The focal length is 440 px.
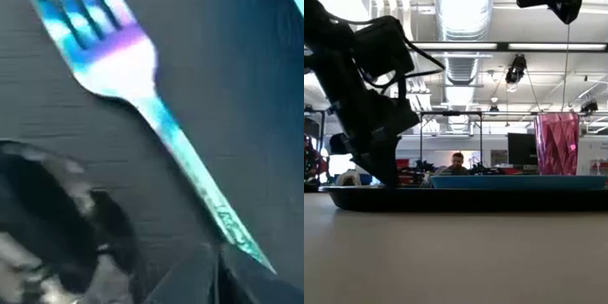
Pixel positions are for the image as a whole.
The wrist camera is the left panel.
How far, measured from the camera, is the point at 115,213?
128mm

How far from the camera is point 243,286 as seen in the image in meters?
0.077

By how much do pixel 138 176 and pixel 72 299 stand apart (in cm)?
3.9

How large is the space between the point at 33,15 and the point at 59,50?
0.046 ft

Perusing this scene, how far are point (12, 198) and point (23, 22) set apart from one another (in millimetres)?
54

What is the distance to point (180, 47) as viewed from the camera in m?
0.144

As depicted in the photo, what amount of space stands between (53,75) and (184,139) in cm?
4.4

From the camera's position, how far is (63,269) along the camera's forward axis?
12.3 centimetres

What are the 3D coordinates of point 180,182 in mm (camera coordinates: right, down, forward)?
(9, 9, 132)

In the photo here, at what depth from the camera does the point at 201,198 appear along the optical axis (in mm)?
129

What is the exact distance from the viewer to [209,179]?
12.7 centimetres

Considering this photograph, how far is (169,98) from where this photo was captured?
5.49 inches

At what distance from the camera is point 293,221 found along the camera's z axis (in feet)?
0.432

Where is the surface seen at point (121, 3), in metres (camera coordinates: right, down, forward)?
(-0.009, -0.045, 0.139)

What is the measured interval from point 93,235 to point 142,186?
2.0 centimetres

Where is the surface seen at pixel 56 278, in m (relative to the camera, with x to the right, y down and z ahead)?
(-0.027, 0.035, 0.122)

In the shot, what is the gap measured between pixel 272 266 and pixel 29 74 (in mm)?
91

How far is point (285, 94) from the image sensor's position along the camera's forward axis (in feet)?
0.465
